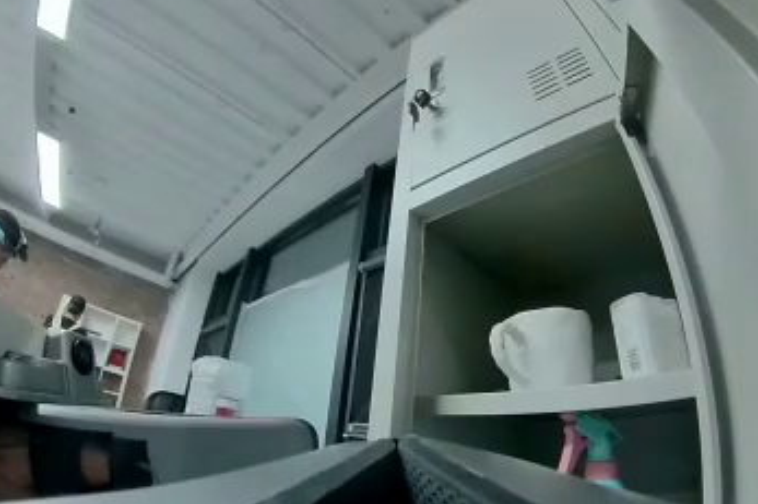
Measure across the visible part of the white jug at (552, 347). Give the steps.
Physical size: about 10.4 cm
Edges: (493, 355), (591, 342)
Size in the image = sqrt((591 - 493)^2 + (355 - 342)^2) = 99 px
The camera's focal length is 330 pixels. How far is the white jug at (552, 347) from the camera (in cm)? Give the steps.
Depth = focal length * physical size / size in the image = 330 * 10.4 / 99 = 34.7 cm
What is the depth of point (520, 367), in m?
0.327
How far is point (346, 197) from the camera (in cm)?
229.0
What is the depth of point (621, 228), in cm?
41.9
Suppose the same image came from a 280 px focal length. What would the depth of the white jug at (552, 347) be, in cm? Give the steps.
Depth = focal length * physical size / size in the image = 280 * 10.4 / 99 = 29.4 cm
